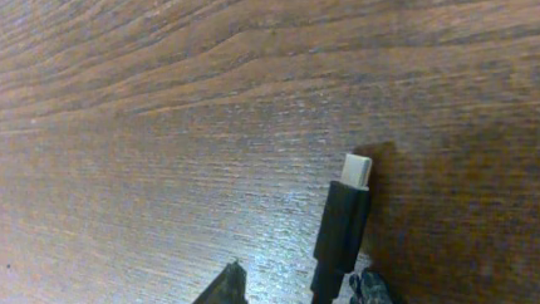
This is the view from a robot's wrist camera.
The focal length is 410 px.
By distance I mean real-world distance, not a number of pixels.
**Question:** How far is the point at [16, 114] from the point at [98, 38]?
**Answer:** Approx. 106mm

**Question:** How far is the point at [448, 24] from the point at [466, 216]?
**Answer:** Approx. 39mm

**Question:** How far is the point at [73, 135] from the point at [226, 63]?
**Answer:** Approx. 109mm

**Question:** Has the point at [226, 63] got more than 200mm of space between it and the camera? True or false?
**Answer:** False

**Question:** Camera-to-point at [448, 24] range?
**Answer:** Approx. 75mm

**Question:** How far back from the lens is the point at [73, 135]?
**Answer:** Approx. 194mm

